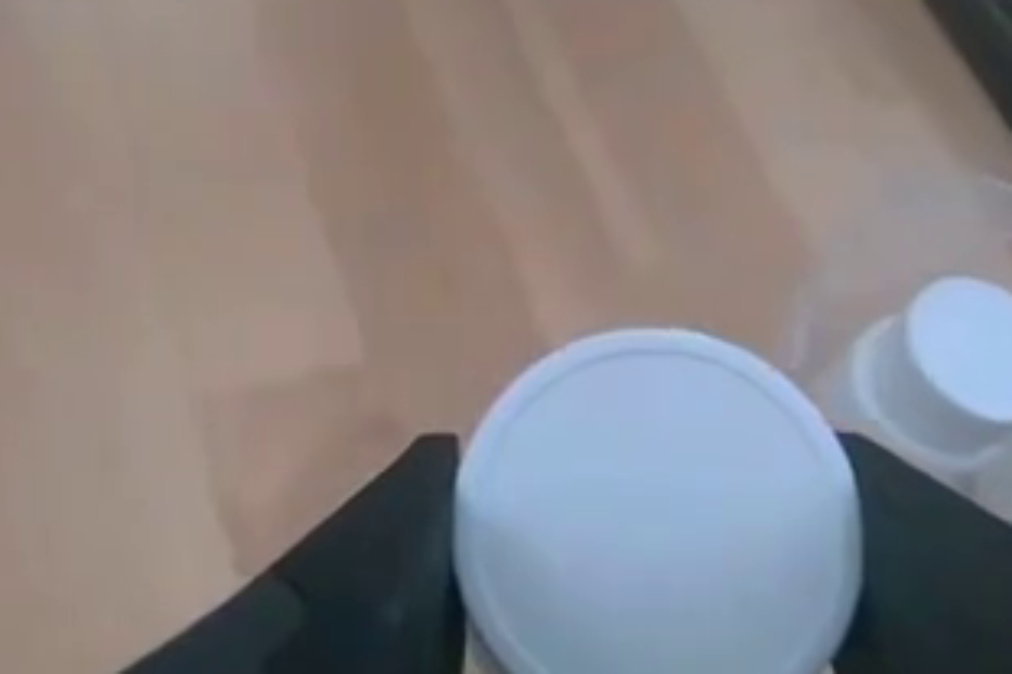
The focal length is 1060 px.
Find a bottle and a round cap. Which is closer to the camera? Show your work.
Bottle: at (945, 379), depth ≈ 21.9 cm
Round cap: at (655, 477), depth ≈ 8.8 cm
Comparison: 8.8 < 21.9
Closer: round cap
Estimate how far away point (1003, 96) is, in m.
0.37
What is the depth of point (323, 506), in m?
0.26
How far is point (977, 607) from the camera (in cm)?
7.0
